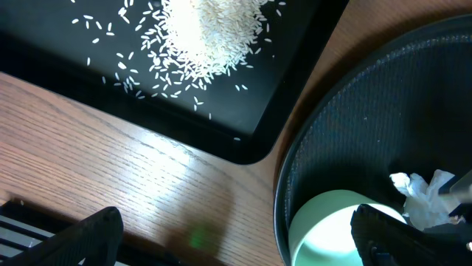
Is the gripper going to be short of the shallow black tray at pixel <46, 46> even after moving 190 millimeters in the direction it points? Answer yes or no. No.
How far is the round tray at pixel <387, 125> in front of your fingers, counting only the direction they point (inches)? 6 inches.
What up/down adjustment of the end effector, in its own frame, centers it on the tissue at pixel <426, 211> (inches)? It's 4 inches down.
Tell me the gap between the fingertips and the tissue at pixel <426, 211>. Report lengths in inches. I estimate 10 inches.
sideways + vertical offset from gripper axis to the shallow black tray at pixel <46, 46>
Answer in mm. Shift 162 millimeters left and 49 millimeters up.
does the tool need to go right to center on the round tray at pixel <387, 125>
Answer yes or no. Yes.
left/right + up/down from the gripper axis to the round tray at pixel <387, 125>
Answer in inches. It's 6 inches right and 1 inch down.
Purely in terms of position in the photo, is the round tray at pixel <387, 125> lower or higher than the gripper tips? The round tray at pixel <387, 125> is higher in the photo.
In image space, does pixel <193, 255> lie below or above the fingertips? In the photo, pixel <193, 255> is below the fingertips.
